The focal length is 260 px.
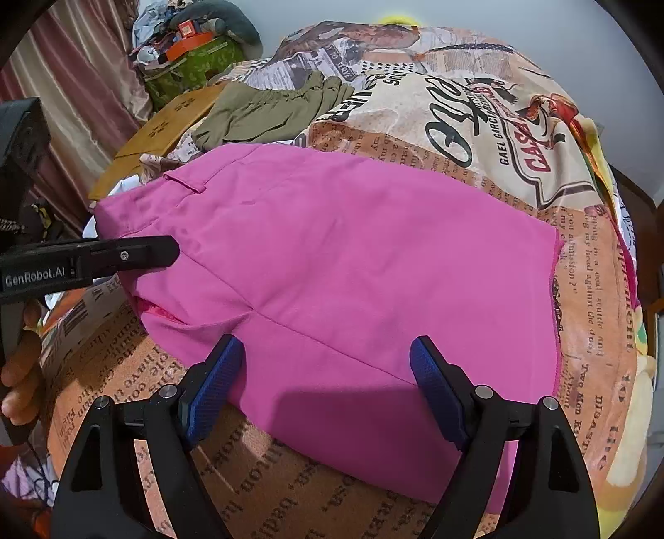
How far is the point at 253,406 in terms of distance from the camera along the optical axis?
0.092 metres

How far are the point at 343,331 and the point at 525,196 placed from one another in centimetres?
25.0

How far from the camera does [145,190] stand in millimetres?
162

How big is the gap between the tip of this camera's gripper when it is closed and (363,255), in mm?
52

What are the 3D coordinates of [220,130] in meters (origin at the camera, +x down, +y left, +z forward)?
(-0.245, 0.176, 0.357)

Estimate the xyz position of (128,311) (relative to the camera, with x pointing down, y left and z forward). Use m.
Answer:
(0.023, 0.125, 0.127)

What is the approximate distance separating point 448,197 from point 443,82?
0.809ft

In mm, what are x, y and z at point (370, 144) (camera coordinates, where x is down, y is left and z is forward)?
(-138, -48, 243)

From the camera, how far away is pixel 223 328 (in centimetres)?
11.1

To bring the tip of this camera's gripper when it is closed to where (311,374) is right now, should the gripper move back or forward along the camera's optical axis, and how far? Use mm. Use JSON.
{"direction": "back", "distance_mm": 28}

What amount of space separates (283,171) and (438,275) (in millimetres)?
132

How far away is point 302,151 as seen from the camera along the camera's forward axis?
203 mm

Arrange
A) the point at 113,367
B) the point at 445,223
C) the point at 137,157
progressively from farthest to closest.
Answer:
the point at 137,157 > the point at 445,223 > the point at 113,367

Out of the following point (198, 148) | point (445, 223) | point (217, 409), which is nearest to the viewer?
point (217, 409)

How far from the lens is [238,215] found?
0.150 meters

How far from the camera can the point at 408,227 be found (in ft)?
0.492

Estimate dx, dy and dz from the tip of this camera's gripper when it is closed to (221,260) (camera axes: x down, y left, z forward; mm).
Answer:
(-45, 57, 2)

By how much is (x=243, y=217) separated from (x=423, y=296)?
0.113 metres

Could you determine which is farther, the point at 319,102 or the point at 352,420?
the point at 319,102

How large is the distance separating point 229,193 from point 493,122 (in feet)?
1.022

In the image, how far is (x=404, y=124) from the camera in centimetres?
22.8

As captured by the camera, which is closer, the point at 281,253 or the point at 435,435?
the point at 435,435

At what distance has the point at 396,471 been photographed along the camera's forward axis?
7.6 cm

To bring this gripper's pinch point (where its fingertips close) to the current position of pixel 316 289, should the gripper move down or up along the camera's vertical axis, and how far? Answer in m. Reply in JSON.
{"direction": "up", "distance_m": 0.030}

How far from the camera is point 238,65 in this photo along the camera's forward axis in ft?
2.468

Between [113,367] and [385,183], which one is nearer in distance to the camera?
[113,367]

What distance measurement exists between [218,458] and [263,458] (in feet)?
0.064
